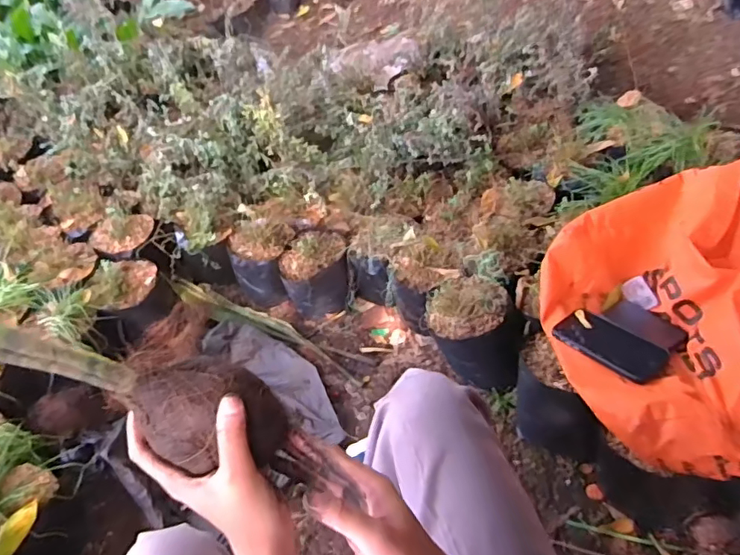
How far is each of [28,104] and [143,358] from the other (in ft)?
4.762

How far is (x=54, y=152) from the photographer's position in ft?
4.604

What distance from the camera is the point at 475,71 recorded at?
1353mm

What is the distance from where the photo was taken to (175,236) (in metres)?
1.237

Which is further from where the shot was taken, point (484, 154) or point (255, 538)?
point (484, 154)

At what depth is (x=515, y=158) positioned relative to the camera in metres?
1.238

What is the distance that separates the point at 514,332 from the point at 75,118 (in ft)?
3.951

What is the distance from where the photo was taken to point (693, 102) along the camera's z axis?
3.944 feet

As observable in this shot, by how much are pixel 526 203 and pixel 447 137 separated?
234 millimetres

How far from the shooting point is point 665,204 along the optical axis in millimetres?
842

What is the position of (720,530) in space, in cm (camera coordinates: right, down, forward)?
(47.8, 34.5, 74.7)

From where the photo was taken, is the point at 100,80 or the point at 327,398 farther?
the point at 100,80

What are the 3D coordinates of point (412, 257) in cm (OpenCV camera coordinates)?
(8.1, -3.8, 104.8)

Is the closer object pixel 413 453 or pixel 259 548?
pixel 259 548

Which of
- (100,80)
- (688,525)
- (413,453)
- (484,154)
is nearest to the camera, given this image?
(413,453)

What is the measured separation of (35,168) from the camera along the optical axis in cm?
140.6

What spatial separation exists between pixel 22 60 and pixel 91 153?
40.5 cm

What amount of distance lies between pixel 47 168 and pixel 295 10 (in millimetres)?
1132

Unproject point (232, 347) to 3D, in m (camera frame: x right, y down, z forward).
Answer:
(-0.296, 0.150, 1.156)

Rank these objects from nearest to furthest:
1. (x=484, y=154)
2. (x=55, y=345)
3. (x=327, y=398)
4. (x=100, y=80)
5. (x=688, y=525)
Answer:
(x=55, y=345), (x=688, y=525), (x=327, y=398), (x=484, y=154), (x=100, y=80)

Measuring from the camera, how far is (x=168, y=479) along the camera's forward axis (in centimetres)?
36.8

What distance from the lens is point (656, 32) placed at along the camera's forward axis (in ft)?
4.431

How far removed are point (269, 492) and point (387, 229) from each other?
0.798 meters
